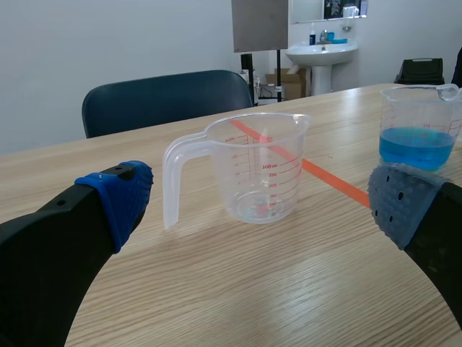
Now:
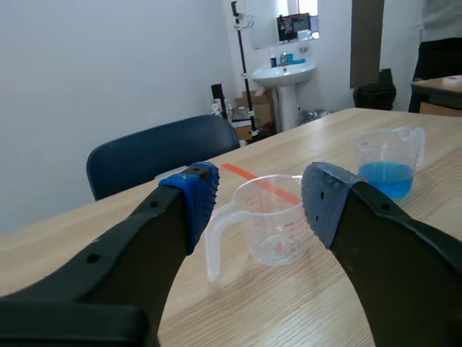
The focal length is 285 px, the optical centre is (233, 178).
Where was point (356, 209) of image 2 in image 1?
on the gripper
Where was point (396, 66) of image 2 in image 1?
[450, 57]
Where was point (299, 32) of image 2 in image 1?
[345, 8]
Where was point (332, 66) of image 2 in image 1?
[376, 51]
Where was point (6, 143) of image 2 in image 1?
[20, 81]
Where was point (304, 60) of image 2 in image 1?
[346, 40]
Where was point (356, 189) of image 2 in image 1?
on the gripper
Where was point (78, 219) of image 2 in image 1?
[55, 153]
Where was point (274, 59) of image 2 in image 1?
[313, 36]
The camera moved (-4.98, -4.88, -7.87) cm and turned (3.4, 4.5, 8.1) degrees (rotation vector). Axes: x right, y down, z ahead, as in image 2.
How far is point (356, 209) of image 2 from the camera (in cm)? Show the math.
Same point in image 1: it moves with the camera, so can't triangulate
Depth by eye ≈ 10.7 cm
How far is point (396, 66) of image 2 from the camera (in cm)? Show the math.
Same point in image 1: (450, 57)
Lens distortion: small
Corrected for the turn = (450, 57) rotated by (-3.4, -4.5, -8.1) degrees = (396, 57)
Parallax in y = 57 - 66 = -9 px, too small to triangulate
Depth by eye ≈ 251.0 cm
